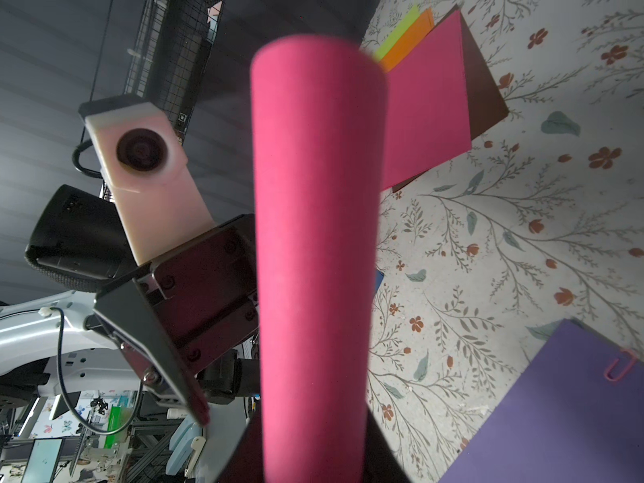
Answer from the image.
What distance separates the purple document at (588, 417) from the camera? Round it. 7 in
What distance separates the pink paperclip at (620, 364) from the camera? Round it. 7 in
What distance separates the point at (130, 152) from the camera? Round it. 5 in
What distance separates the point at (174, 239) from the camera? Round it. 6 in
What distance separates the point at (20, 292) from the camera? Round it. 24 in
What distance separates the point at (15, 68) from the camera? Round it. 17 in
